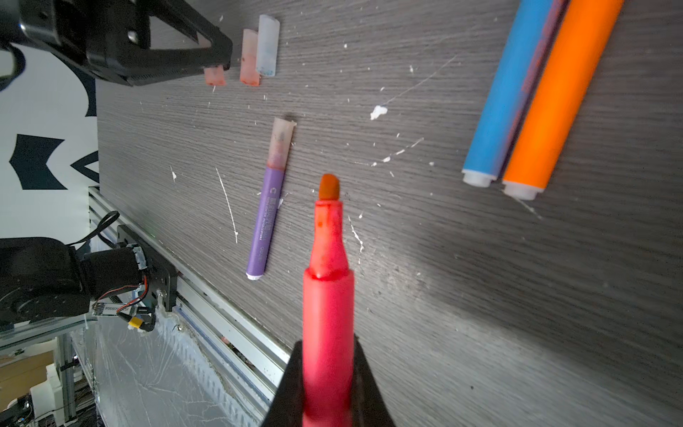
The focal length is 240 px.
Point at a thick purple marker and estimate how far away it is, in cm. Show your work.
Pixel: (283, 128)
Edges: (251, 279), (285, 120)
Span in the image = sqrt((285 - 251)^2 + (279 - 120)^2) = 163 px
True span: about 13.0 cm
Depth = focal length * true span / span in the image = 240 * 13.0 / 163 = 19.1 cm
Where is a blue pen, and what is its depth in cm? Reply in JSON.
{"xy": [537, 16], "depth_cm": 9.7}
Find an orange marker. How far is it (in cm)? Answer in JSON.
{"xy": [589, 21], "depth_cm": 8.9}
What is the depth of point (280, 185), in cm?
19.5
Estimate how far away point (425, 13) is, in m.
0.130
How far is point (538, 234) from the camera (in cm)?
11.2
